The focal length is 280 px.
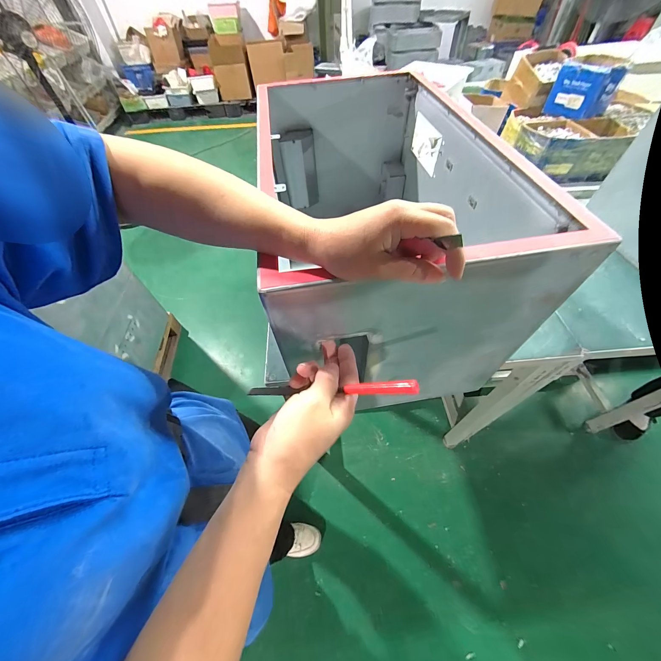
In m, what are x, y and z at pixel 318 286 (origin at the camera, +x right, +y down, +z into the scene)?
(-0.009, -0.035, 0.221)

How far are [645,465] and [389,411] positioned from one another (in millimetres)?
961

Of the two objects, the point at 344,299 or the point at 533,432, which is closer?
the point at 344,299

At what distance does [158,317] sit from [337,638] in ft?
4.461

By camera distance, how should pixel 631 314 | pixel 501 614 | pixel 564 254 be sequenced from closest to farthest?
pixel 564 254, pixel 631 314, pixel 501 614

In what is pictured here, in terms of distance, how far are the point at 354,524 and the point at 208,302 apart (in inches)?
52.30

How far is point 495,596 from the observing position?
2.803ft

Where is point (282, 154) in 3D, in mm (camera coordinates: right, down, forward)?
(-102, -376, 596)

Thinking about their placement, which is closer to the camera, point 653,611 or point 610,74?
point 610,74

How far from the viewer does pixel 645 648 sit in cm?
79.7

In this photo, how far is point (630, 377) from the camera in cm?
123.7

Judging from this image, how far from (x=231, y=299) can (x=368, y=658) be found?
156.0 centimetres

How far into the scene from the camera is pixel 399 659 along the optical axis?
80.8 centimetres

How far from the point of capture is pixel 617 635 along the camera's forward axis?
2.707ft

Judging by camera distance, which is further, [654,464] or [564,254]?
[654,464]

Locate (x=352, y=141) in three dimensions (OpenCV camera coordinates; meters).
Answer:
(0.050, -0.421, 0.621)

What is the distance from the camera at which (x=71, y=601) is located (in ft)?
0.435

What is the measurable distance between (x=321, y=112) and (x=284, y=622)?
1.358 metres

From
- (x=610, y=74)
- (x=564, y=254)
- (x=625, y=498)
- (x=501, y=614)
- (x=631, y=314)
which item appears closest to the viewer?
(x=564, y=254)

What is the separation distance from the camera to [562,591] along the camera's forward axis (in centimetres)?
85.2

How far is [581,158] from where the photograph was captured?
2.639 ft

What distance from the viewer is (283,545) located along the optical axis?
0.902m

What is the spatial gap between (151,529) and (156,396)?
0.115 m
